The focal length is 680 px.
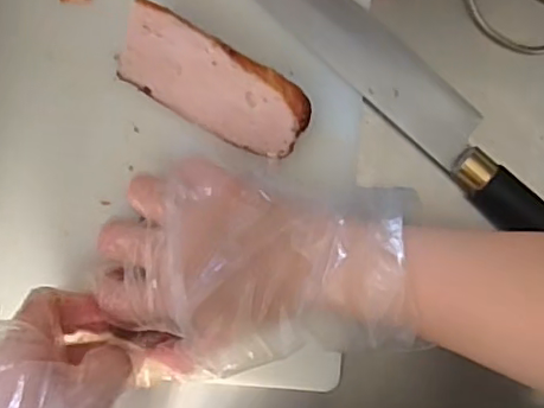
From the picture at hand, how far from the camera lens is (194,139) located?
16.67 inches

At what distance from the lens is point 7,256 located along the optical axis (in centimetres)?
43.5

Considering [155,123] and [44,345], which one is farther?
[155,123]

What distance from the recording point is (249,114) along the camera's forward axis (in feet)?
1.33

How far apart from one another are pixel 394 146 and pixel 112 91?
0.18m

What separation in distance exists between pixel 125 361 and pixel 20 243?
0.373 ft

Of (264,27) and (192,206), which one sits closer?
(192,206)

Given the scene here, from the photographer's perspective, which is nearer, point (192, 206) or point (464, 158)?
point (192, 206)

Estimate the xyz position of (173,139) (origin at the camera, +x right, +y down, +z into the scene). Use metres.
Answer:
(-0.062, -0.041, 0.428)

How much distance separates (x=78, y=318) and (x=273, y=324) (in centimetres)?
11.5

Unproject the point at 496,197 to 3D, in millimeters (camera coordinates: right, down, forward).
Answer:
(140, -4, 416)

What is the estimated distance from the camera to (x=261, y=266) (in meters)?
0.36

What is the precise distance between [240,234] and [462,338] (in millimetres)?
128

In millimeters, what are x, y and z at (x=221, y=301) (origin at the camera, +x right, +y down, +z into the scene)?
(-27, 52, 362)

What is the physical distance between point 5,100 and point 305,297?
23.3 centimetres

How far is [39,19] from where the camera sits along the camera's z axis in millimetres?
436

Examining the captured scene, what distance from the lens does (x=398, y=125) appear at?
42.6cm

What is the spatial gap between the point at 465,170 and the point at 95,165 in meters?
0.23

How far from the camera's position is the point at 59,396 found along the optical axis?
34.0 cm

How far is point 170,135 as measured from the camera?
1.405 ft

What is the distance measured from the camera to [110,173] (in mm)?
434
